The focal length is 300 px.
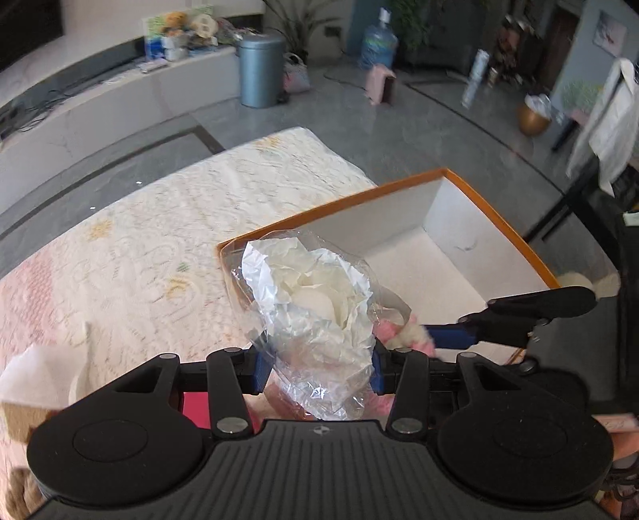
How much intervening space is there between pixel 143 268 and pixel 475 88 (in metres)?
3.044

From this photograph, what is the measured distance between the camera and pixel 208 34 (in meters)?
1.188

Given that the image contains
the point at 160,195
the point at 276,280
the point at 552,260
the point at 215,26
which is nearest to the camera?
the point at 276,280

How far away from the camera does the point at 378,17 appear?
69.65 inches

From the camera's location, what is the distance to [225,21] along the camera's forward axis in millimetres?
1233

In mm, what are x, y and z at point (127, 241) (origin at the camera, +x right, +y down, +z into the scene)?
(-274, -35, 355)

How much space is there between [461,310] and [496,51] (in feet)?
14.645

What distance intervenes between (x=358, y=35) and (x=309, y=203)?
2290mm

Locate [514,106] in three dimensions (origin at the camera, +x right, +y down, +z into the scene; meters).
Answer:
(1.980, -1.636, 2.254)

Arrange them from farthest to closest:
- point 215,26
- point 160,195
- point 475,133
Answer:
point 475,133 > point 215,26 > point 160,195

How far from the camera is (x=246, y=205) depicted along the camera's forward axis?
0.414 metres

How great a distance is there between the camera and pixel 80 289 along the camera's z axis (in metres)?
0.302

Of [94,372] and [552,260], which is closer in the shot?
[94,372]

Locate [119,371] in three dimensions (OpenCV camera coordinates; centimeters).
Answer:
(-22.1, 11.6, 25.6)

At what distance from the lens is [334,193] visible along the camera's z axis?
0.448m

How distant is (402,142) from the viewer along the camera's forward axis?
53.39 inches

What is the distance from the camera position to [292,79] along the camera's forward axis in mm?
1489

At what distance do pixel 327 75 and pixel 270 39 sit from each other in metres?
0.756

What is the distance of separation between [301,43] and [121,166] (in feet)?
4.259

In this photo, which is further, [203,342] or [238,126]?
[238,126]

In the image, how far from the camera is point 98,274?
1.047ft

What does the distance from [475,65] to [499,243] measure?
3.296m

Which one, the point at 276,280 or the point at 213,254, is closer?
the point at 276,280
